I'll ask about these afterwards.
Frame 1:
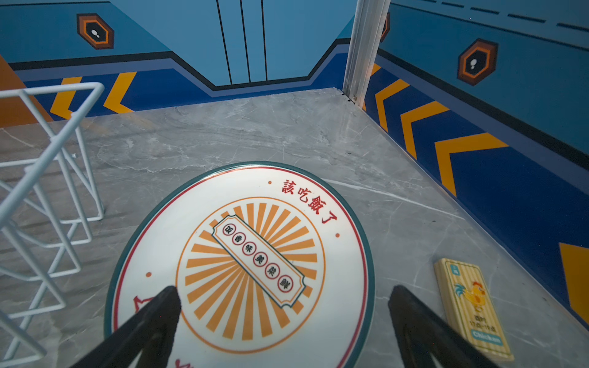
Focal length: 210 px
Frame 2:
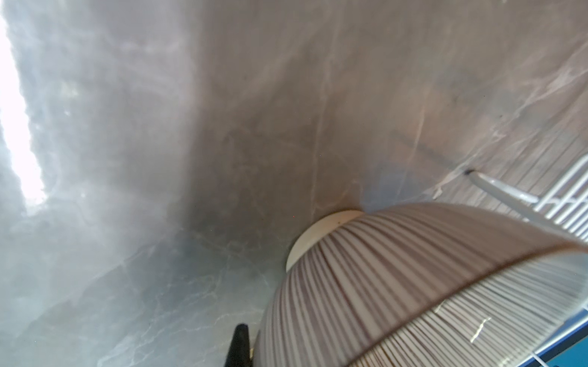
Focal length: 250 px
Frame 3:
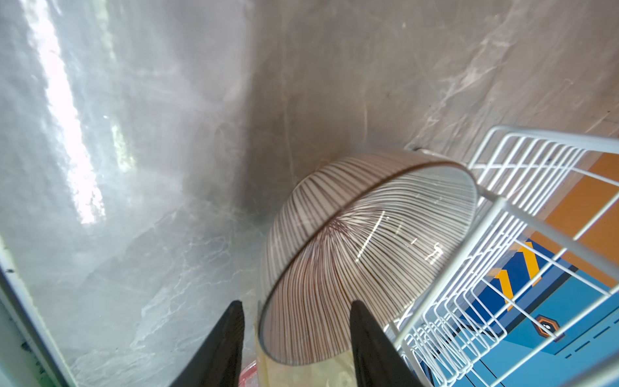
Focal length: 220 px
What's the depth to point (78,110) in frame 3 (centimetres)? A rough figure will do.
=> Point (78,110) in frame 3 is at a depth of 7 cm.
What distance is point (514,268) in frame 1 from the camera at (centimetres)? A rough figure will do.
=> In camera coordinates, point (514,268) in frame 1 has a depth of 19 cm.
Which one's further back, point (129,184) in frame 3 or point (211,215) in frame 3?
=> Looking at point (129,184) in frame 3 and point (211,215) in frame 3, the one further back is point (211,215) in frame 3.
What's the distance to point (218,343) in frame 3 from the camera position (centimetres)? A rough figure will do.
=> Point (218,343) in frame 3 lies at roughly 7 cm from the camera.
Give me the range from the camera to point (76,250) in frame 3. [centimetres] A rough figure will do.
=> The camera sees point (76,250) in frame 3 at a depth of 9 cm.
